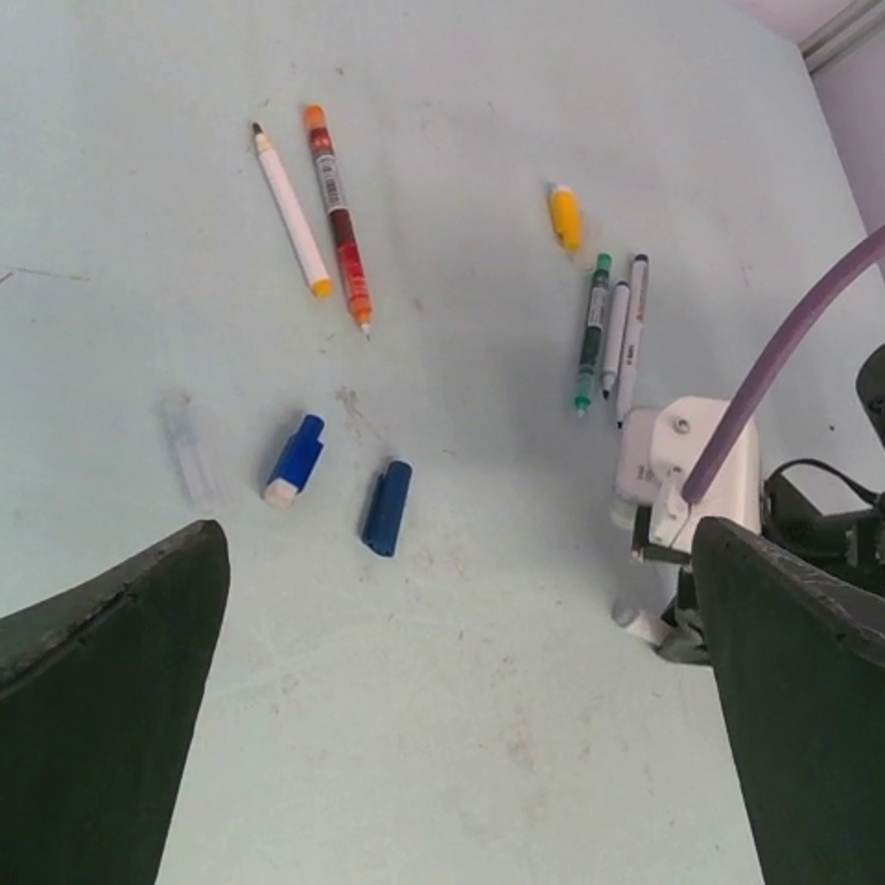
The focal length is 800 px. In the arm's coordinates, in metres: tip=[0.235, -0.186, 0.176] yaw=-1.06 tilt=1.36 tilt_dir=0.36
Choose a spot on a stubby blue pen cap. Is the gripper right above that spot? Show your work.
Stubby blue pen cap: at (384, 520)
Where the gripper would land: (182, 661)
Offset right in the image ≈ 0.072 m
Offset up in the image ≈ 0.063 m
Image right, in the arm's axes = (cos(yaw), sin(yaw)) = (cos(-1.06), sin(-1.06)) = (0.489, -0.872)
Image up, in the arm's axes = (-sin(yaw), cos(yaw)) = (0.872, 0.489)
Move = offset right * image right + offset up * image up = 0.072 * (0.489, -0.872) + 0.063 * (0.872, 0.489) = (0.090, -0.032) m
New position = tip + move = (0.235, -0.186) + (0.090, -0.032) = (0.325, -0.218) m
Distance to move = sqrt(0.090^2 + (-0.032)^2) = 0.096 m
Lined up (within 0.02 m)? 0.096 >= 0.02, so no
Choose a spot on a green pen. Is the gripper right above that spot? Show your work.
Green pen: at (601, 268)
Where the gripper would land: (182, 661)
Offset right in the image ≈ 0.213 m
Offset up in the image ≈ 0.253 m
Image right, in the arm's axes = (cos(yaw), sin(yaw)) = (cos(-1.06), sin(-1.06)) = (0.489, -0.872)
Image up, in the arm's axes = (-sin(yaw), cos(yaw)) = (0.872, 0.489)
Move = offset right * image right + offset up * image up = 0.213 * (0.489, -0.872) + 0.253 * (0.872, 0.489) = (0.325, -0.062) m
New position = tip + move = (0.235, -0.186) + (0.325, -0.062) = (0.560, -0.248) m
Distance to move = sqrt(0.325^2 + (-0.062)^2) = 0.331 m
Lined up (within 0.02 m)? 0.331 >= 0.02, so no
